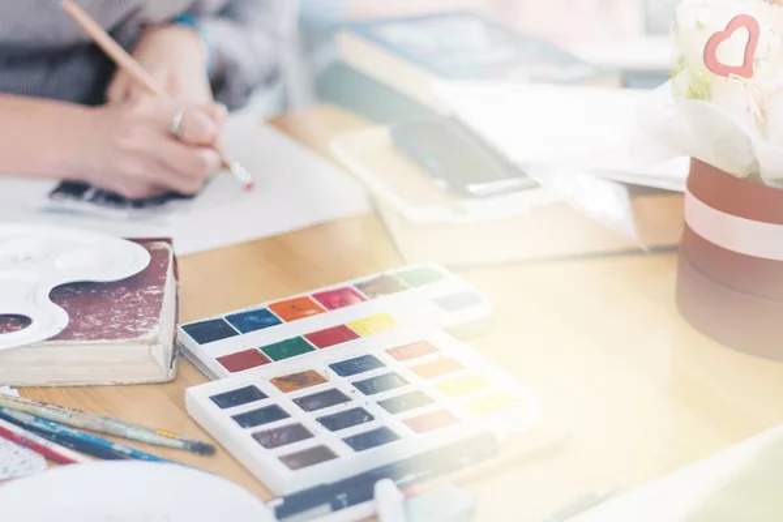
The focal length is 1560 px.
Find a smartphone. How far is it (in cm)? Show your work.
Location: (458, 158)
Opposite edges: (392, 127), (537, 185)
Apparent size = sqrt((537 - 392)**2 + (185 - 127)**2) = 156 px
Physical size ~ 11.6 cm
Depth = focal length * physical size / apparent size = 1560 * 11.6 / 156 = 116.0 cm
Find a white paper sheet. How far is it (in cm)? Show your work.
Location: (569, 129)
Opposite edges: (436, 88), (687, 163)
Apparent size = sqrt((687 - 436)**2 + (163 - 88)**2) = 262 px
Physical size ~ 19.4 cm
Depth = focal length * physical size / apparent size = 1560 * 19.4 / 262 = 115.5 cm
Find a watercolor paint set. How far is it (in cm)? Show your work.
Location: (358, 407)
Opposite edges: (204, 426), (527, 392)
Apparent size = sqrt((527 - 204)**2 + (426 - 392)**2) = 325 px
Physical size ~ 18.7 cm
Depth = focal length * physical size / apparent size = 1560 * 18.7 / 325 = 89.8 cm
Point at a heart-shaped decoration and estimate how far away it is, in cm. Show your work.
Location: (724, 37)
Opposite edges: (717, 75), (753, 17)
Apparent size = sqrt((753 - 717)**2 + (75 - 17)**2) = 68 px
Physical size ~ 4.0 cm
Depth = focal length * physical size / apparent size = 1560 * 4.0 / 68 = 91.8 cm
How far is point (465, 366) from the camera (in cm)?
93.1
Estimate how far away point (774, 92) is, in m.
0.903
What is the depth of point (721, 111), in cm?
91.7
